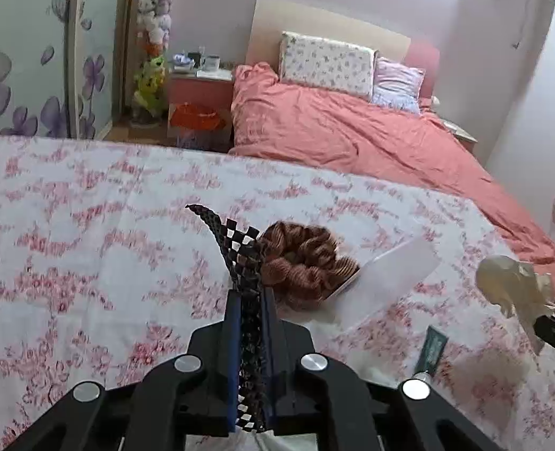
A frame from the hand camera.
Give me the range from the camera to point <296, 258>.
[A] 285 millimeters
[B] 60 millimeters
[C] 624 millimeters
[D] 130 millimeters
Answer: A
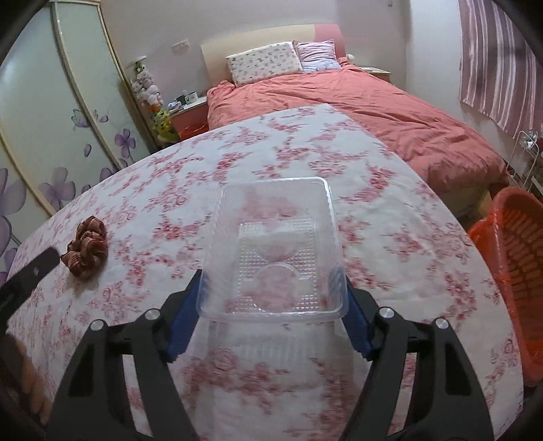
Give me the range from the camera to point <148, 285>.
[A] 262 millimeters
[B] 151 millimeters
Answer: B
